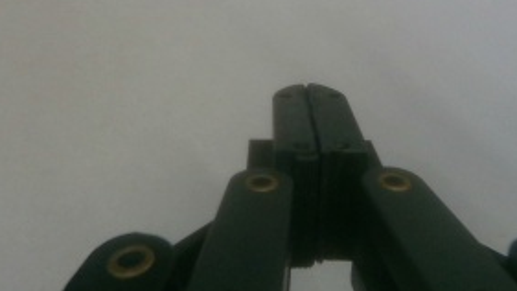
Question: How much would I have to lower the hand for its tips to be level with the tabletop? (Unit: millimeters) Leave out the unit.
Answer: 67

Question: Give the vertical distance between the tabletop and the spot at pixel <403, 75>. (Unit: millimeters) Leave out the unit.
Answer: 0

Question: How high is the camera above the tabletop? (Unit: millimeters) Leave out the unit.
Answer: 169

